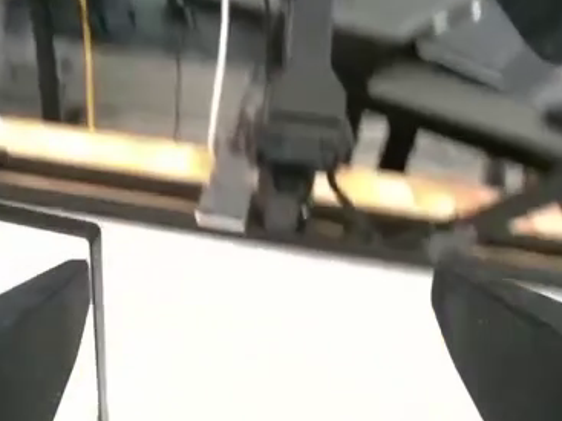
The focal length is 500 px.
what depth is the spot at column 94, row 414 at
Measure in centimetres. 32.3 cm.
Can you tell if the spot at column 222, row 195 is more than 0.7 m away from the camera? No.
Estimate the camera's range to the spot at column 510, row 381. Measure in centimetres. About 8.9 cm from the camera.
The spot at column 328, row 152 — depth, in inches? I'd estimate 17.4 in.
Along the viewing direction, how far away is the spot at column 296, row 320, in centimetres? Depth: 43.7 cm.
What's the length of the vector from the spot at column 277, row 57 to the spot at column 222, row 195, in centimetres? Looks like 15.9 cm.
